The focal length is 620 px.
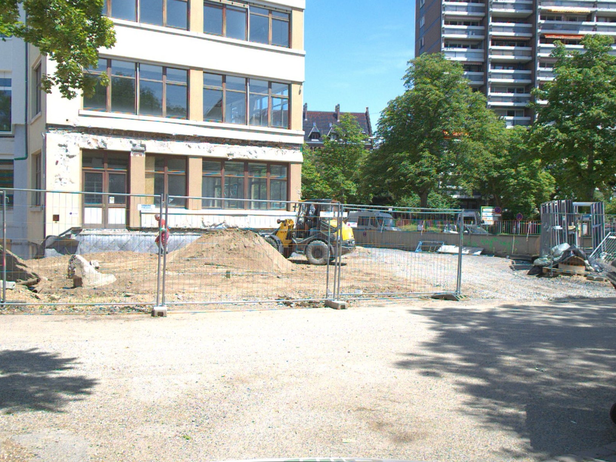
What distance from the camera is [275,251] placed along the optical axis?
22.2 meters

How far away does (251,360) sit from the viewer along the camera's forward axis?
7457mm

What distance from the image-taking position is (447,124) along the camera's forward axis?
42334mm

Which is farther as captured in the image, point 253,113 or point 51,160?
point 253,113

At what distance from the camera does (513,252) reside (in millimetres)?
32934

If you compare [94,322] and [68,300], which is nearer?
[94,322]

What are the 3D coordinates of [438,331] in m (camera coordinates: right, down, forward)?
(2.05, 1.50, 9.78)

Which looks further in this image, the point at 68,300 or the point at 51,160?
the point at 51,160

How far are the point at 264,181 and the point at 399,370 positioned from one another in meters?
27.1

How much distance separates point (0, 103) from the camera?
39.3 meters

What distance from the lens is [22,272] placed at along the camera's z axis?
16.0 m

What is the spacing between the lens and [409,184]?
150ft

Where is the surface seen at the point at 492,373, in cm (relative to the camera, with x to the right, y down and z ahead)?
(202, 148, 682)

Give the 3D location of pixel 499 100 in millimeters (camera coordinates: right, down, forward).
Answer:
(23926, -15550, 77997)

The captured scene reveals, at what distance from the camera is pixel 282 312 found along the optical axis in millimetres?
11614

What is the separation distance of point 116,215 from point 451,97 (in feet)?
79.2

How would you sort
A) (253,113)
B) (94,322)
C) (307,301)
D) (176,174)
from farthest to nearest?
(253,113)
(176,174)
(307,301)
(94,322)

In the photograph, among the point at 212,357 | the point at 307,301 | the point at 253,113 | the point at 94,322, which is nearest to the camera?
the point at 212,357

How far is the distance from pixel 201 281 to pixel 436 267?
36.0 feet

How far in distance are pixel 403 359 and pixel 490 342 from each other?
6.38 feet

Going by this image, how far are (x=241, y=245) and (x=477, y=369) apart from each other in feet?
51.2

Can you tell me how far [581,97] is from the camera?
109 feet

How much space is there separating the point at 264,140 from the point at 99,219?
9.45 metres
